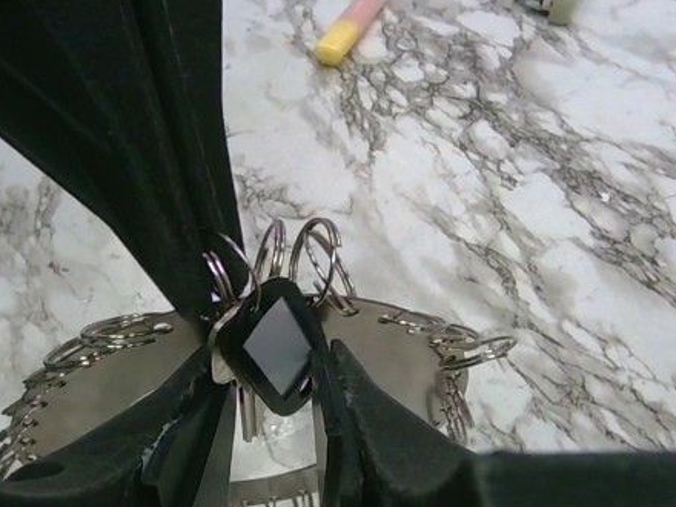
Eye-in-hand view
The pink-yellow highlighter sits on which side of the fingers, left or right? right
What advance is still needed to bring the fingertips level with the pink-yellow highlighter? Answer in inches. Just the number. 15.6
